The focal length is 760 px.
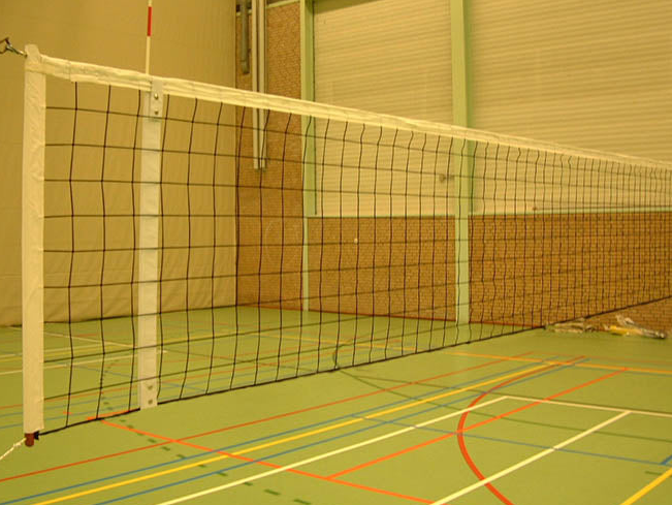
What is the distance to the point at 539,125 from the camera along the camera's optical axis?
9.95 meters

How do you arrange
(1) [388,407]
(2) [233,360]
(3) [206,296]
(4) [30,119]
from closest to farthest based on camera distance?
(4) [30,119] < (1) [388,407] < (2) [233,360] < (3) [206,296]

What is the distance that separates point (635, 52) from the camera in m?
9.32

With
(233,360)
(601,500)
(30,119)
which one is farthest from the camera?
(233,360)

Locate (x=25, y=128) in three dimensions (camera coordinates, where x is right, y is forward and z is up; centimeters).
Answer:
(-126, 306, 50)

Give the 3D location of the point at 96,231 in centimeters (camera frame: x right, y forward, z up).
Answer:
(-346, 1095, 30)

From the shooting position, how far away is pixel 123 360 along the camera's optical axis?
7463 mm

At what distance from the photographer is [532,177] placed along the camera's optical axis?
10.2m

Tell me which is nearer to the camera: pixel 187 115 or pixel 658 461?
pixel 658 461

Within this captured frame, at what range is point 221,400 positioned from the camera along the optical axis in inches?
232

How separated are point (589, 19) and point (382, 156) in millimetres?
3399

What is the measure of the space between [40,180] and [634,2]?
8.38 metres

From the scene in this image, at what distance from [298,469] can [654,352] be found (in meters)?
5.23

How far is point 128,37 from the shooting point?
36.9 ft

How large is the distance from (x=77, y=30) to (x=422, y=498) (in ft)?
30.0

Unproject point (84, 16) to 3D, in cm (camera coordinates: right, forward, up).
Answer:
(-358, 1070, 336)

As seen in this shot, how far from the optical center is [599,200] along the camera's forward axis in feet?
31.4

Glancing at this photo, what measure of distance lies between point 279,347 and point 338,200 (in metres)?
4.12

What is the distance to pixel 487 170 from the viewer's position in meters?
10.5

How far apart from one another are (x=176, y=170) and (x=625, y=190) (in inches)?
258

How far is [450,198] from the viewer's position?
10774 mm

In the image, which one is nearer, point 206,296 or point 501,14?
point 501,14

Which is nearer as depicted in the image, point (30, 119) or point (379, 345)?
point (30, 119)
